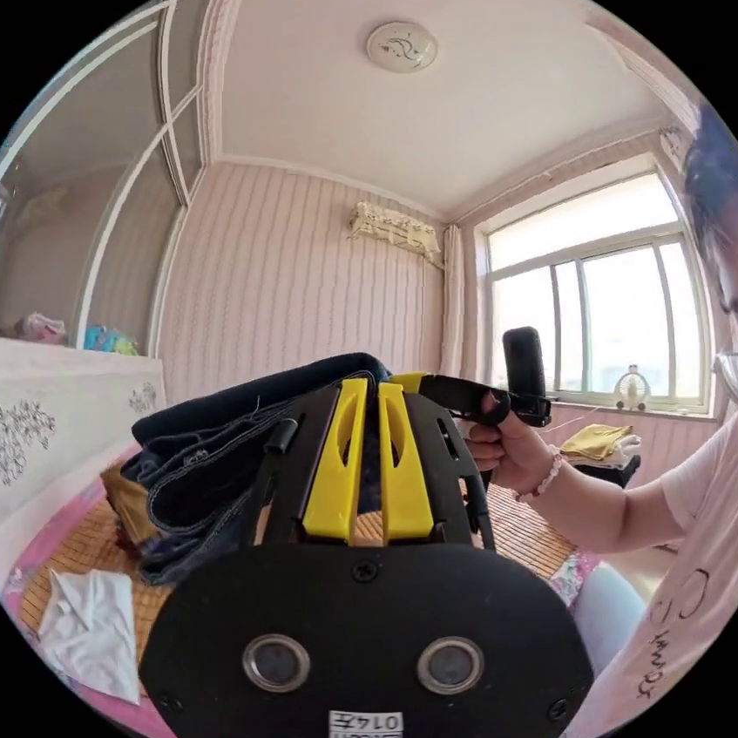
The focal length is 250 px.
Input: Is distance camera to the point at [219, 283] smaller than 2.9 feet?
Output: No.
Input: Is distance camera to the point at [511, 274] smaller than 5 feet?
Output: No.
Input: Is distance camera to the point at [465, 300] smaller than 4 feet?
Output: No.
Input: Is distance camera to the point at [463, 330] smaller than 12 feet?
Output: Yes.
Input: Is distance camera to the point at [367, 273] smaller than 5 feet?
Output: No.
